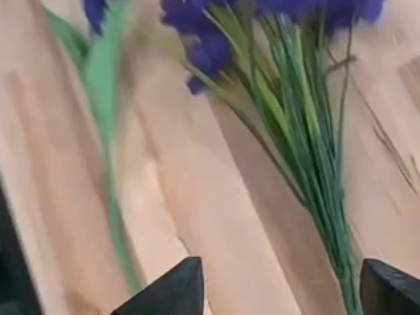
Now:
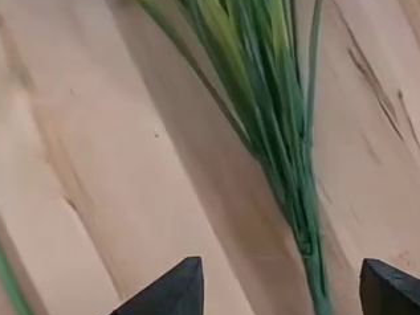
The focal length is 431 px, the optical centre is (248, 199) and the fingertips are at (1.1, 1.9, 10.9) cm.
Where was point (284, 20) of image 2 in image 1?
[320, 109]
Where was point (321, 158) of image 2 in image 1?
[355, 209]
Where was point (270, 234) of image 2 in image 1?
[319, 265]
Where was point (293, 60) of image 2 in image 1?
[328, 135]
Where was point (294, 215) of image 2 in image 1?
[330, 245]
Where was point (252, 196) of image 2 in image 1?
[305, 236]
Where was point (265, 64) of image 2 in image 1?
[308, 140]
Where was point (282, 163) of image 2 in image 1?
[320, 207]
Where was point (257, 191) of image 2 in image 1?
[309, 232]
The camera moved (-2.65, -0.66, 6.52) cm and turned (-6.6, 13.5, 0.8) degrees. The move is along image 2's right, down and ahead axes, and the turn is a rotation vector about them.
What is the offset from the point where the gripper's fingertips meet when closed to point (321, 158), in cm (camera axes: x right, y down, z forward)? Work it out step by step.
In image 1: (355, 209)
Lens distortion: small
With the camera's turn undone = (355, 209) rotated by (6.6, -13.5, -0.8) degrees = (251, 159)
Shift in x = 251 - 321 = -70 px
Pixels from centre = 251 - 248 = 3 px
Depth = (focal length * move right - pixels from centre * move ahead) / shift = (431 * (-2.65) - 3 * 6.52) / (-70) = (-1142.15 - 19.56) / (-70) = -1161.71 / (-70) = 16.6 cm
Right of the camera = (x - centre x) * depth / focal length = (321 - 248) * 16.6 / 431 = 2.8 cm
Down from the camera = (y - centre y) * depth / focal length = (158 - 199) * 16.6 / 431 = -1.6 cm
Offset = (right, down, depth) - fingertips = (2.8, -1.6, 16.6) - (1.1, 1.9, 10.9) = (1.7, -3.5, 5.7) cm
Between the fingers? no
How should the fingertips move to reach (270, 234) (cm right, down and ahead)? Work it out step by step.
In image 1: (319, 265)
Lens distortion: small
With the camera's turn undone = (319, 265) rotated by (6.6, -13.5, -0.8) degrees = (217, 214)
Shift in x = 217 - 270 = -53 px
Pixels from centre = 217 - 248 = -31 px
Depth = (focal length * move right - pixels from centre * move ahead) / shift = (431 * (-2.65) - (-31) * 6.52) / (-53) = (-1142.15 - (-202.12)) / (-53) = -940.03 / (-53) = 17.7 cm
Right of the camera = (x - centre x) * depth / focal length = (270 - 248) * 17.7 / 431 = 0.9 cm
Down from the camera = (y - centre y) * depth / focal length = (234 - 199) * 17.7 / 431 = 1.4 cm
Offset = (right, down, depth) - fingertips = (0.9, 1.4, 17.7) - (1.1, 1.9, 10.9) = (-0.2, -0.5, 6.8) cm
Between the fingers? no
